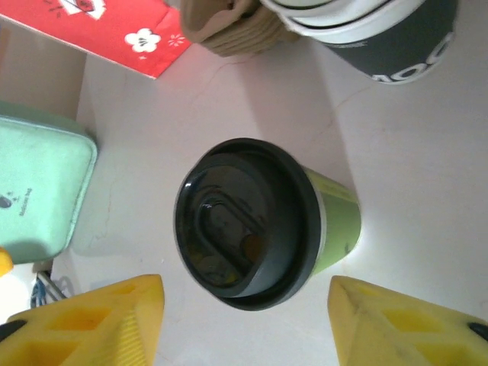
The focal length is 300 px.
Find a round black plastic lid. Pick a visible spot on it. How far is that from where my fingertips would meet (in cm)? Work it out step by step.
Where the fingertips would meet: at (246, 290), depth: about 9.4 cm
Round black plastic lid: at (245, 221), depth: about 14.1 cm
Forward = object depth - fingertip depth = 14.1 - 9.4 = 4.7 cm
Right of the fingertips: about 0.0 cm
Down from the fingertips: about -1.6 cm
Distance = sqrt(forward^2 + right^2 + down^2) = sqrt(4.7^2 + 0.0^2 + (-1.6)^2) = 5.0 cm
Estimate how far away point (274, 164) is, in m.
0.146
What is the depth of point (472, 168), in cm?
18.6
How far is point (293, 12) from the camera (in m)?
0.134
